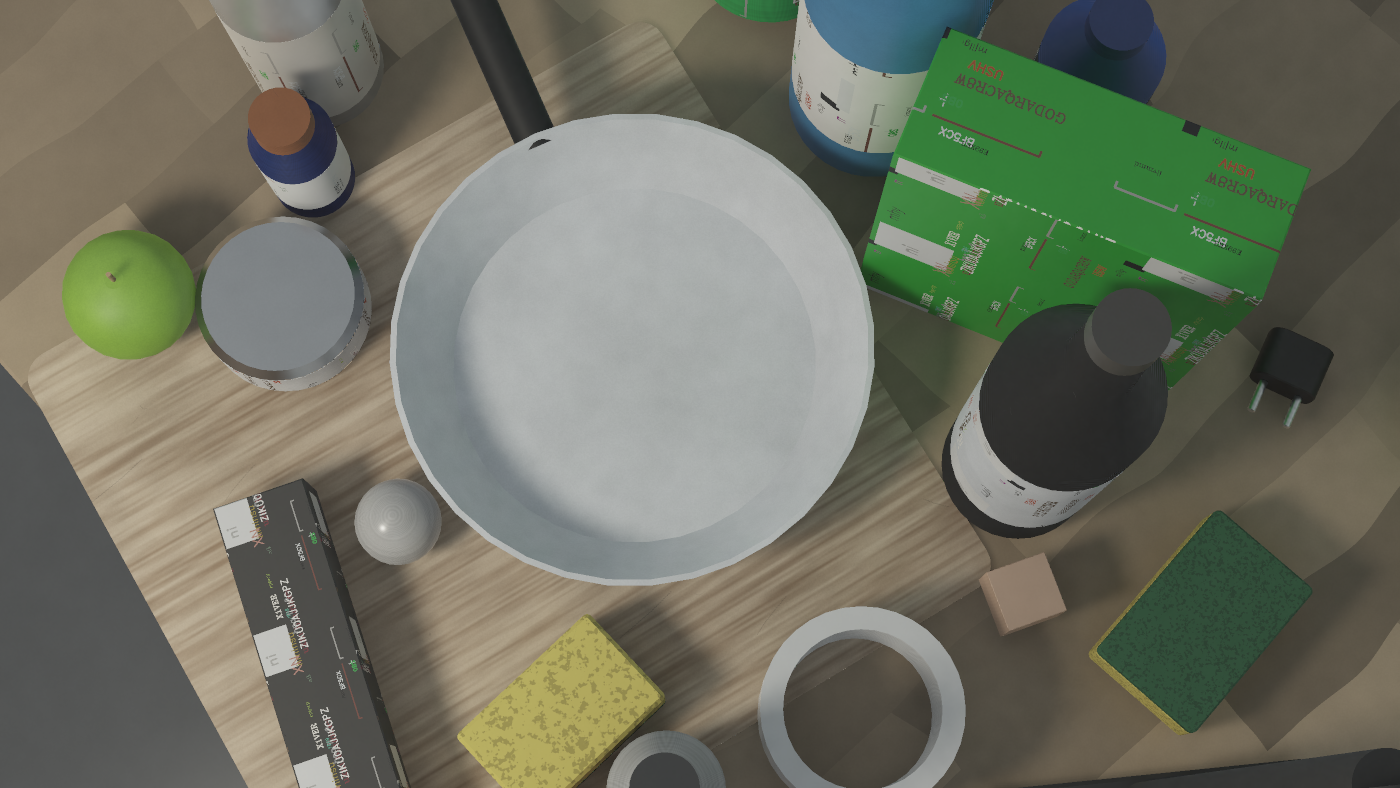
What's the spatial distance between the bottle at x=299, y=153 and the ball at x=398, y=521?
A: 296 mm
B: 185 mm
B
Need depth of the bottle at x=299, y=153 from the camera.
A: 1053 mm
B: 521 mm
A
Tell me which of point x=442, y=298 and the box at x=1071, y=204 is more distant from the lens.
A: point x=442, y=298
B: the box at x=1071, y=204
A
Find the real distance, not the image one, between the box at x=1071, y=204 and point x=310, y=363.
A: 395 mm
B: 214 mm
A
